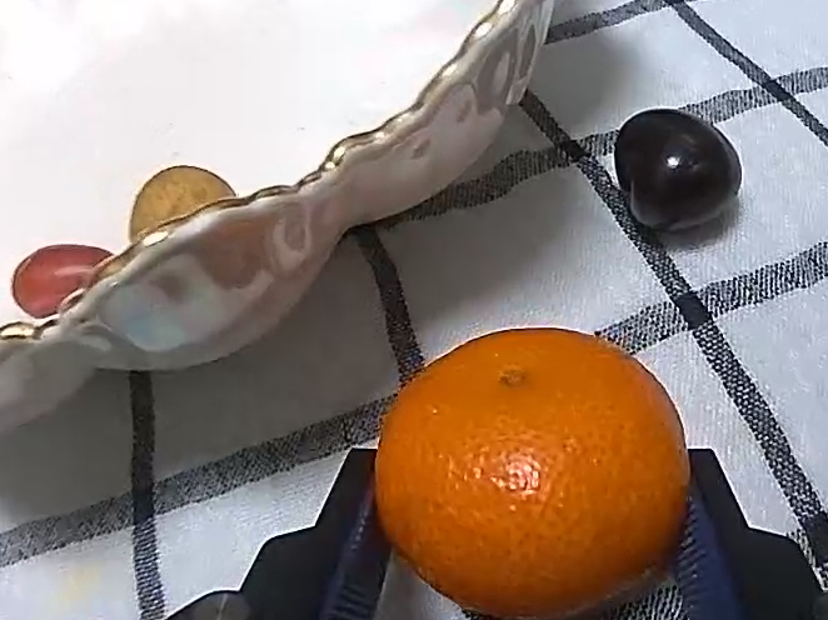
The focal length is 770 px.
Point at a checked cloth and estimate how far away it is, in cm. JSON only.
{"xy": [788, 373], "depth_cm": 14.4}
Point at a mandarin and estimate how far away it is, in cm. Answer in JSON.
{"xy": [532, 473], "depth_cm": 9.5}
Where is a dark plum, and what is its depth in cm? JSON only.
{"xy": [674, 169], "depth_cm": 15.6}
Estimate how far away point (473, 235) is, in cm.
17.4
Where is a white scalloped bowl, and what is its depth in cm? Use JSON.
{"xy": [63, 23], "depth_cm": 24.7}
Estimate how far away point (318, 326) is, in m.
0.162
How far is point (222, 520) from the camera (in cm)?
13.6
